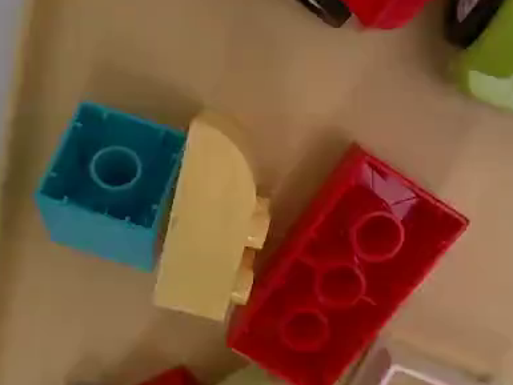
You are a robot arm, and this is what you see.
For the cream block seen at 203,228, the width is 24 millimetres.
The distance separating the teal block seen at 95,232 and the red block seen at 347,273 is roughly 69 millimetres.
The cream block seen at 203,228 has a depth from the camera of 130 millimetres.
